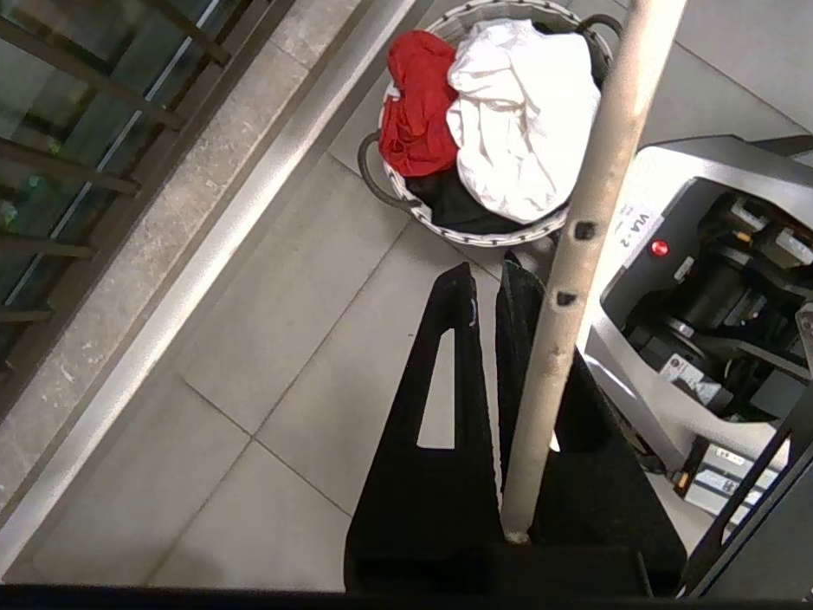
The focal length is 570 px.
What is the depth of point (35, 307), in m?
0.901
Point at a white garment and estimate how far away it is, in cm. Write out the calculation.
Pixel: (521, 113)
Edge pixels: (489, 209), (538, 32)
Size in pixels = sqrt((538 - 489)**2 + (209 - 32)**2) = 184 px
Actual size ~ 24.4 cm
Depth = focal length * actual size / size in pixels = 570 * 24.4 / 184 = 75.6 cm
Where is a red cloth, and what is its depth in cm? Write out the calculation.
Pixel: (417, 145)
Edge pixels: (418, 30), (418, 176)
Size in pixels = 176 - 30 = 146 px
Actual size ~ 20.5 cm
Depth = focal length * actual size / size in pixels = 570 * 20.5 / 146 = 80.0 cm
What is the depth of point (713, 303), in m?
0.969
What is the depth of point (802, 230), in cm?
90.8
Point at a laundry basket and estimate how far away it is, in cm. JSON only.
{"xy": [559, 23], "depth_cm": 83.3}
